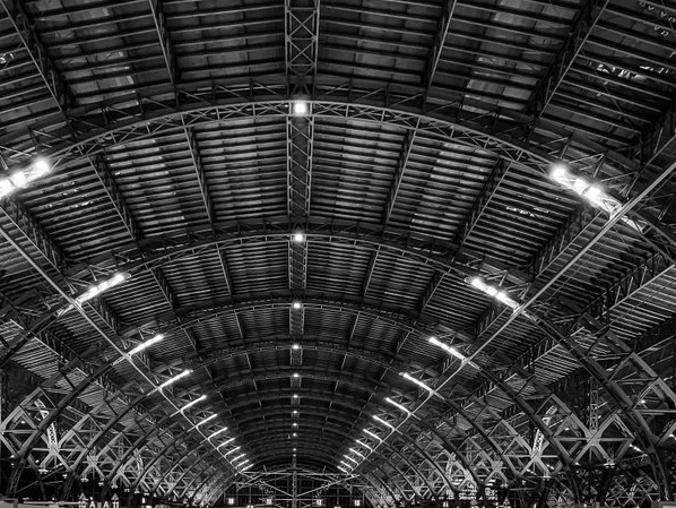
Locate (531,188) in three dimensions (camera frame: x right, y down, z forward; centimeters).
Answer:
(765, -259, 3848)

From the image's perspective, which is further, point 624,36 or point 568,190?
point 568,190

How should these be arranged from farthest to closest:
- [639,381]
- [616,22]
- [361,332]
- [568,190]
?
[361,332], [639,381], [568,190], [616,22]

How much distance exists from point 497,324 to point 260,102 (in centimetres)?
2594

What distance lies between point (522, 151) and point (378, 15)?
24.3 ft

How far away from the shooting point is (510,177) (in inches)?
1520

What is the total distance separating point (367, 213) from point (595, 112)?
51.5ft

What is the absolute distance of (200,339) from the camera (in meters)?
68.4

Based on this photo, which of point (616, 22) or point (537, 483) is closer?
point (616, 22)

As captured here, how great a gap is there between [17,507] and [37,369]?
21.6 m

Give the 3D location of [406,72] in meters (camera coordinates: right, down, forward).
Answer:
(2.37, -6.29, 33.79)

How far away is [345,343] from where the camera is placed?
69936 mm

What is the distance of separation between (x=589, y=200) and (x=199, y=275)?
86.3 feet

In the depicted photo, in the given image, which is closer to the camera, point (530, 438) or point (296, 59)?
point (296, 59)

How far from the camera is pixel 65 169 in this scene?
37.4 metres

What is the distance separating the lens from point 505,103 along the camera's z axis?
34448 millimetres

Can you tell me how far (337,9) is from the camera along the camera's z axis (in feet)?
99.9

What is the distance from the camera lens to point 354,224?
47.3 meters

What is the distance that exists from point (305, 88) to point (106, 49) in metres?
7.09

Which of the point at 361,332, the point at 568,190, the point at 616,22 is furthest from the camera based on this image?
the point at 361,332

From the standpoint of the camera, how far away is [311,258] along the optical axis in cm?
5448

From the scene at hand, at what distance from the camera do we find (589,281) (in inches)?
1838

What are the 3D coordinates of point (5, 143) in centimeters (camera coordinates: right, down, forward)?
(-1144, -381, 3282)
